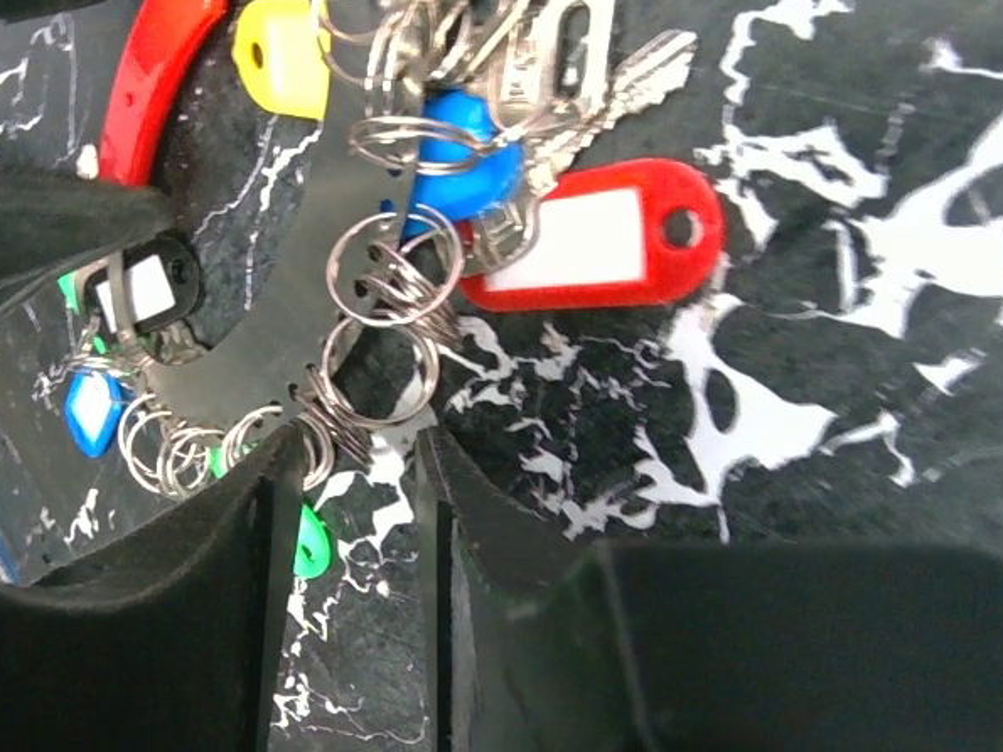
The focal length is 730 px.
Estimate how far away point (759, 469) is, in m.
0.112
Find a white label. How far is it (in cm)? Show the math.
Pixel: (589, 250)
Endpoints: (560, 197), (567, 286)
Size in the image = sqrt((567 - 560)^2 + (286 - 197)^2) = 89 px
Actual size ≈ 1.5 cm
Depth = focal length * actual size / size in the image = 730 * 1.5 / 89 = 12.3 cm
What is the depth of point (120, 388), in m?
0.221
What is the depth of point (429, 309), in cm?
13.6
